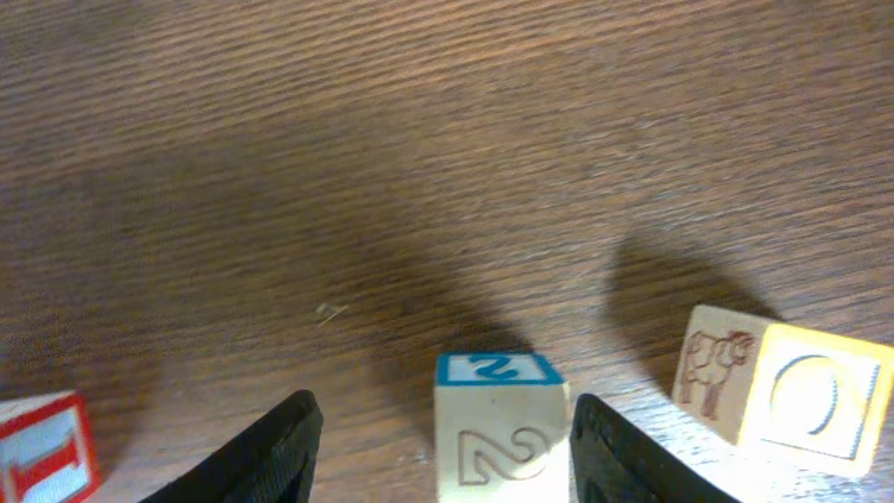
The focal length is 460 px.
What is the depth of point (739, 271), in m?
0.132
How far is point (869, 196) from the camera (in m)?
0.132
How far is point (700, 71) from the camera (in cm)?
13.1
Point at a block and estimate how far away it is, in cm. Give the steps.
Pixel: (780, 383)
Edges: (766, 458), (796, 327)
Span in the image = sqrt((796 - 766)**2 + (458 - 327)**2) = 134 px
Actual span ~ 3.1 cm
Depth = focal length * actual span / span in the image = 460 * 3.1 / 134 = 10.6 cm
